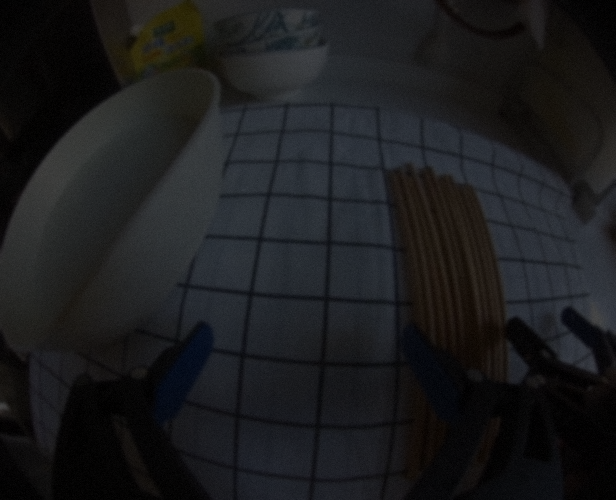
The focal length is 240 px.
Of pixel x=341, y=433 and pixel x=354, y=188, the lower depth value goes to pixel x=341, y=433.
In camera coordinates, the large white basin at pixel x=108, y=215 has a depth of 5.7 in.
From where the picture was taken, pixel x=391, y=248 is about 6.2 in away.
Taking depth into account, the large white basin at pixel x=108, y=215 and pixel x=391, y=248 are 9.0 in apart.
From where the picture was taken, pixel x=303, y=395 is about 4.7 in away.
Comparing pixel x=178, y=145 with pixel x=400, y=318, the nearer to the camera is pixel x=400, y=318.
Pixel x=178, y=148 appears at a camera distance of 6.8 in.
